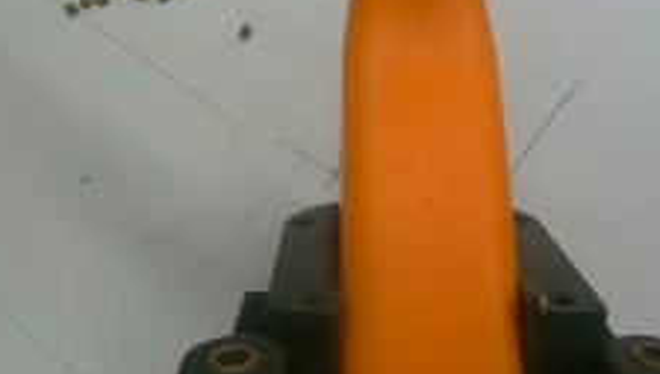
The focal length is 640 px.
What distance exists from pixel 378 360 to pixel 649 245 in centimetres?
15.6

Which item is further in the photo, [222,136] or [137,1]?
[137,1]

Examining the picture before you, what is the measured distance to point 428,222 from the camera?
8.6 centimetres

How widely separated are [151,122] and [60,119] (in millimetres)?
30

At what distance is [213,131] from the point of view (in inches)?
8.54

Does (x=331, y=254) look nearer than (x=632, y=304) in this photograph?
Yes

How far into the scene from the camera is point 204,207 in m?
0.202

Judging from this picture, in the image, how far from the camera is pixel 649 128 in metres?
0.224

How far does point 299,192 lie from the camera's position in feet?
0.676

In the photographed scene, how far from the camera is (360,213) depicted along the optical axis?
88mm

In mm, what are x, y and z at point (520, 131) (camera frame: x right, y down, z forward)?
(66, -19, 221)

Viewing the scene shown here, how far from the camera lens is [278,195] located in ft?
0.673

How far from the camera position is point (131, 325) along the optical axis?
18.3 cm

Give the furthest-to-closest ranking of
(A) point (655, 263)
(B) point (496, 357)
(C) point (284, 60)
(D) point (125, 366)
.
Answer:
1. (C) point (284, 60)
2. (A) point (655, 263)
3. (D) point (125, 366)
4. (B) point (496, 357)

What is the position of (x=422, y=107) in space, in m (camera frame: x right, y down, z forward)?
(0.014, -0.011, 0.093)

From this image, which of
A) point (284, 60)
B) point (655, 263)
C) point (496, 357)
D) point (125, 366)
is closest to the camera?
point (496, 357)

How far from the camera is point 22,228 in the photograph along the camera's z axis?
19.7 cm

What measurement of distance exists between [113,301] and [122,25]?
10.8cm

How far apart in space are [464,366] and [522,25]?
19.8 cm

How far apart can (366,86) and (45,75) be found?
169 mm

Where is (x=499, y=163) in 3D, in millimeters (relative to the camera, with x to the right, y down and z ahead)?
(24, -3, 90)

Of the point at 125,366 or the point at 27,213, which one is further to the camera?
the point at 27,213
